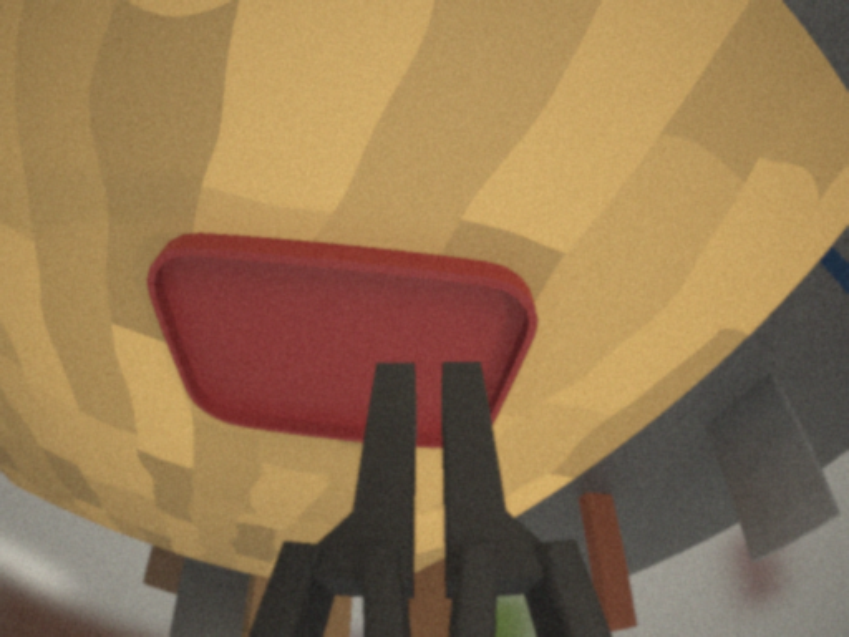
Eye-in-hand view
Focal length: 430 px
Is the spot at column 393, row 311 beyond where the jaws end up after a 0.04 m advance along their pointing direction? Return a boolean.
true
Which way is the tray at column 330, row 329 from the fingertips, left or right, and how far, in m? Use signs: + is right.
-0.050
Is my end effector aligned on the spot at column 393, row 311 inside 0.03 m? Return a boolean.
false
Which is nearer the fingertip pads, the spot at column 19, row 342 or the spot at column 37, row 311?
spot at column 37, row 311
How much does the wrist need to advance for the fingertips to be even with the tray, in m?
0.090
